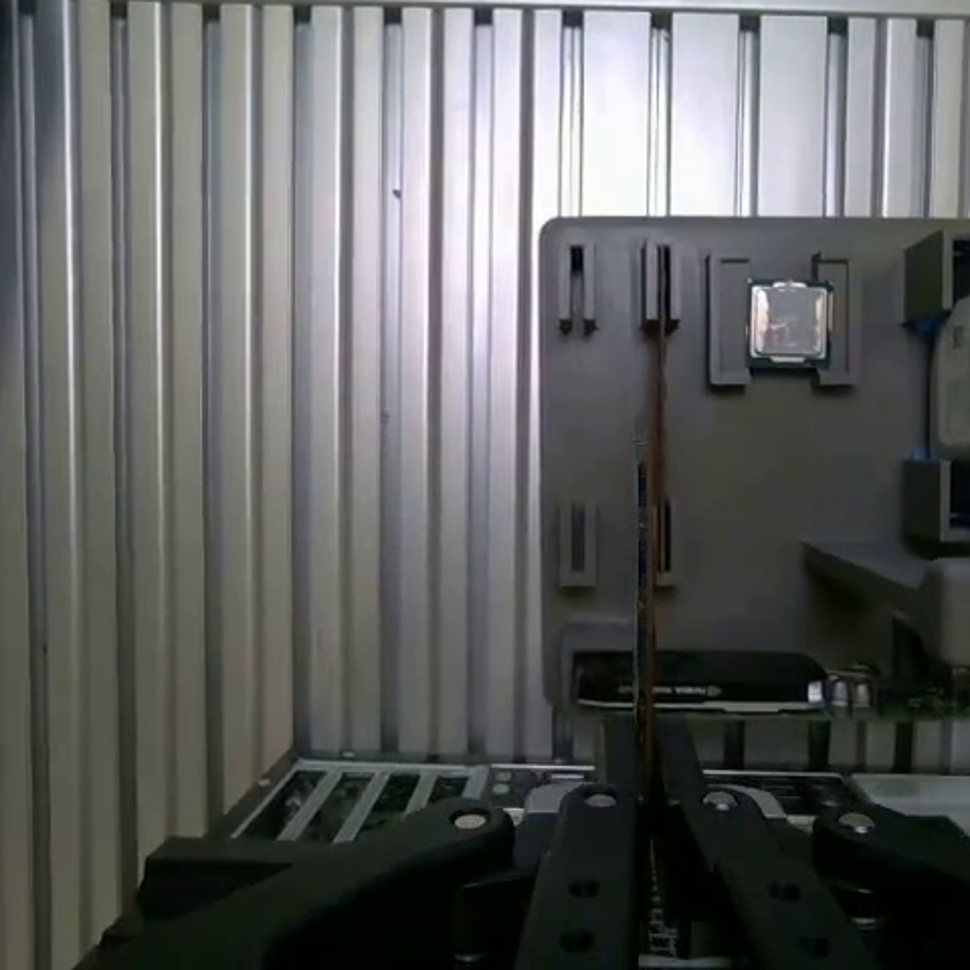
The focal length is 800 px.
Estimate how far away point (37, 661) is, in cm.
35.9
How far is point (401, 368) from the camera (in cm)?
35.4
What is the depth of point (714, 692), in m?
0.281
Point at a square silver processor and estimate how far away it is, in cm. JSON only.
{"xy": [789, 312], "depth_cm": 33.3}
